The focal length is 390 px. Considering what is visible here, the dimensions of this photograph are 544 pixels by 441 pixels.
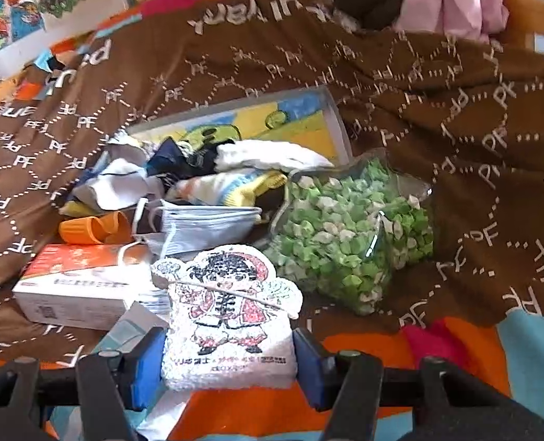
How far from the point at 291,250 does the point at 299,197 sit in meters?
0.060

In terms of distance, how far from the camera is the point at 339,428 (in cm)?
6.2

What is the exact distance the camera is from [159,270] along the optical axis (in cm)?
16.6

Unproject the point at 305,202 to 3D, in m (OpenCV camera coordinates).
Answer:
(0.031, -0.017, 0.353)

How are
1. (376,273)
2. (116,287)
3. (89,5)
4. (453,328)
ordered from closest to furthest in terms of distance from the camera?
(453,328) → (376,273) → (116,287) → (89,5)

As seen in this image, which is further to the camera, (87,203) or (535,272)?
(87,203)

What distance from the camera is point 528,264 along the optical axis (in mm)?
252

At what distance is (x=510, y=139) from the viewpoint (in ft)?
1.026

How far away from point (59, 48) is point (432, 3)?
106.6cm

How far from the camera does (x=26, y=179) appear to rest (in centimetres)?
54.2

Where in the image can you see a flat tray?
(334, 127)

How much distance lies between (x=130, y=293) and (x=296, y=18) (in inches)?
24.87

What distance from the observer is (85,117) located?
2.188 ft

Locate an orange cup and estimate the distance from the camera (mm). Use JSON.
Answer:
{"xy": [93, 228], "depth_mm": 359}

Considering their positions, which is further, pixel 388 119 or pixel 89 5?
pixel 89 5

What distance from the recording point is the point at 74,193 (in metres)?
0.471

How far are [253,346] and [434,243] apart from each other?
0.791 feet

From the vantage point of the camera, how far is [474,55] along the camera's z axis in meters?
0.416

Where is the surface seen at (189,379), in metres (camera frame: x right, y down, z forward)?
(-0.026, 0.052, 0.118)
